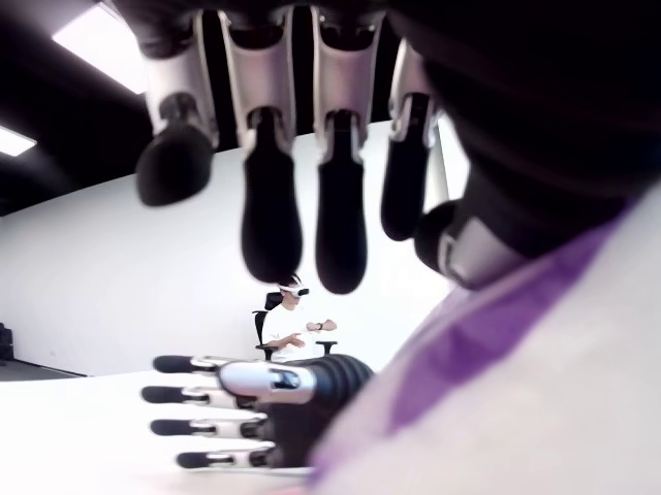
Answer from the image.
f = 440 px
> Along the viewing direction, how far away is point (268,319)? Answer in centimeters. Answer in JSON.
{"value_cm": 307.5}
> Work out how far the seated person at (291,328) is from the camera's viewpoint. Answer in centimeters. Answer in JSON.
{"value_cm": 308.6}
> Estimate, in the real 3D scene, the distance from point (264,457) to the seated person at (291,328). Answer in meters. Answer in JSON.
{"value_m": 2.907}
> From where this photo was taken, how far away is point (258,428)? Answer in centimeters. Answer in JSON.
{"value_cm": 22.9}
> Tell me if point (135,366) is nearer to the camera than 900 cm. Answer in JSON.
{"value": true}
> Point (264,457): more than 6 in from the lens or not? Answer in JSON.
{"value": true}
